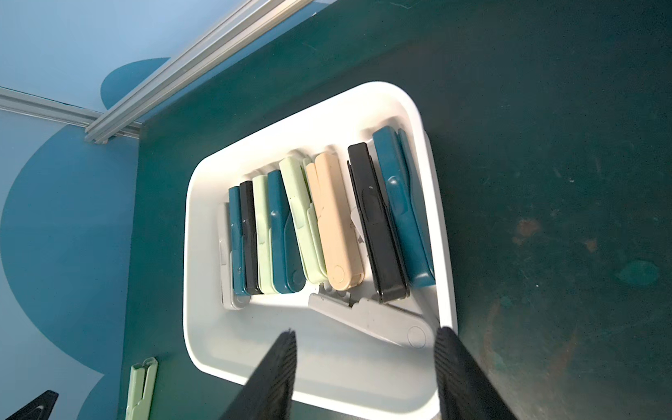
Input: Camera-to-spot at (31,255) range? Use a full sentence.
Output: The spot at (31,255) sits 0.599 m from the camera.
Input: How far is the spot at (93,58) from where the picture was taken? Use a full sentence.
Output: The z-distance from the camera to the spot at (93,58) is 0.481 m.
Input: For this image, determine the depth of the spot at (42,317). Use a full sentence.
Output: The estimated depth of the spot at (42,317) from the camera is 0.604 m.
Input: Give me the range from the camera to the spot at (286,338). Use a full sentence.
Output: The range from the camera to the spot at (286,338) is 0.093 m.
